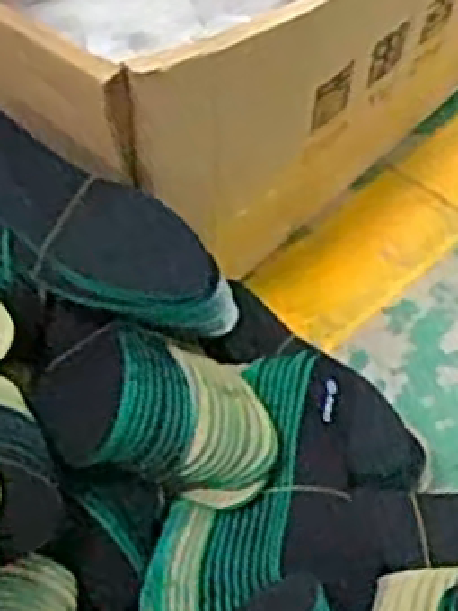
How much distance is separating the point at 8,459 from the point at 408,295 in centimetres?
50.8

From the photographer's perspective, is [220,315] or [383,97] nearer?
[220,315]

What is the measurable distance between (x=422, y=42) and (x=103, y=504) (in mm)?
609

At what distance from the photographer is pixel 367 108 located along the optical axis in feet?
3.624

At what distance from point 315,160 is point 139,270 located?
271mm

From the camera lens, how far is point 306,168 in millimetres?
1094

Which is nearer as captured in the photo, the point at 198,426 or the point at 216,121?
the point at 198,426

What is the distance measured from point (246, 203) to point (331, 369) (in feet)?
0.673

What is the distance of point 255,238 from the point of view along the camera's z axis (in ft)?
3.637

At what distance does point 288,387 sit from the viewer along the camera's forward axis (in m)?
0.900

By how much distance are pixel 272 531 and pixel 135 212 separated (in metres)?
0.280

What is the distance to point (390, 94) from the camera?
3.694ft

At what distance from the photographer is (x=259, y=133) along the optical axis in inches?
39.20

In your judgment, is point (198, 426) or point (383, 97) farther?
point (383, 97)

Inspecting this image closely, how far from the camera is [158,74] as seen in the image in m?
0.853

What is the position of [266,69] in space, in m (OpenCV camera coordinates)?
(0.032, -0.200, 0.932)

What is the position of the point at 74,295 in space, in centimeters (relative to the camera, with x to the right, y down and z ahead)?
(-12.3, -0.8, 89.0)

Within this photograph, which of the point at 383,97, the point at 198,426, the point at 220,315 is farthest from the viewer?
the point at 383,97

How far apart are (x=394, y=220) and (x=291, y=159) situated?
20.5 centimetres

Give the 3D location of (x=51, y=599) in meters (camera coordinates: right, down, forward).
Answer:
(-0.125, 0.208, 0.784)

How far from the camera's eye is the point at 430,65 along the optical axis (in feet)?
3.890

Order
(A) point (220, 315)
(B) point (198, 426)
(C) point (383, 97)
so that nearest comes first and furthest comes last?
1. (B) point (198, 426)
2. (A) point (220, 315)
3. (C) point (383, 97)

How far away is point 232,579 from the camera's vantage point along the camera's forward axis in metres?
0.798
